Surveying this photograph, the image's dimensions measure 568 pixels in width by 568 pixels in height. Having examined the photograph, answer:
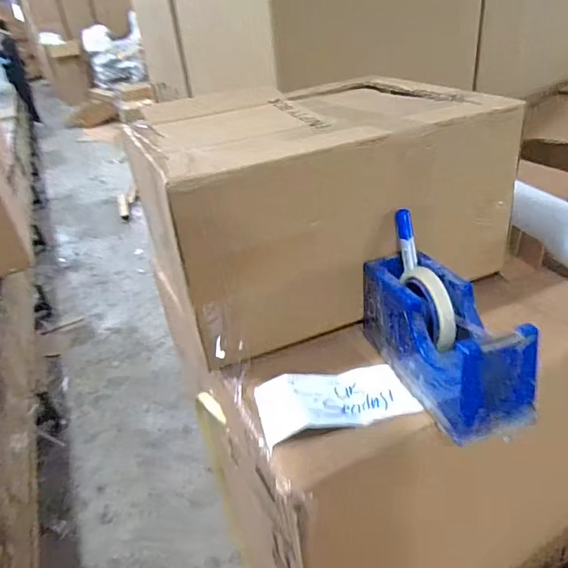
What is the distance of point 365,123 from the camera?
1.815 ft

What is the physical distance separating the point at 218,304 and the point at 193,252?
0.065 meters

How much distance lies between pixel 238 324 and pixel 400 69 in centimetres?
92.2

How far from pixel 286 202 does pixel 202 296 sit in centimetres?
12.9

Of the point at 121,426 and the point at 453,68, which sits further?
the point at 121,426

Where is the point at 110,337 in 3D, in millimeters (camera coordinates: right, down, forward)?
(-968, 300, 2672)

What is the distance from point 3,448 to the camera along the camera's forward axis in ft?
4.768

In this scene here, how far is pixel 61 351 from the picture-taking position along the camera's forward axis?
2656 millimetres

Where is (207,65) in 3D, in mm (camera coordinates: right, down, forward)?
(-231, -658, 1437)

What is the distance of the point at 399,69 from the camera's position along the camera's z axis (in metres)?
1.159

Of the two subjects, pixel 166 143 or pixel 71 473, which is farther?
pixel 71 473

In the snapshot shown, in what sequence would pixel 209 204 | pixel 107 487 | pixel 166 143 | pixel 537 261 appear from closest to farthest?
1. pixel 209 204
2. pixel 166 143
3. pixel 537 261
4. pixel 107 487

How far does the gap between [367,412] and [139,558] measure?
60.23 inches

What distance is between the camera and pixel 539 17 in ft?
4.193

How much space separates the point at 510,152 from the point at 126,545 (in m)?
1.836

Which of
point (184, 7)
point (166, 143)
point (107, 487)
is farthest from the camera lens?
point (107, 487)

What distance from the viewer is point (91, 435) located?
7.144 ft

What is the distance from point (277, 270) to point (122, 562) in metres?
1.555

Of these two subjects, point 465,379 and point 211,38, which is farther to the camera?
point 211,38

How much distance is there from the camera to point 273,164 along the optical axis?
18.31 inches

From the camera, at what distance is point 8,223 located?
2.096 metres

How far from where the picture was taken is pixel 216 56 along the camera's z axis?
56.21 inches

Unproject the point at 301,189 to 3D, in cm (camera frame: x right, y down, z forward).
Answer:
(1.8, -9.7, 48.9)
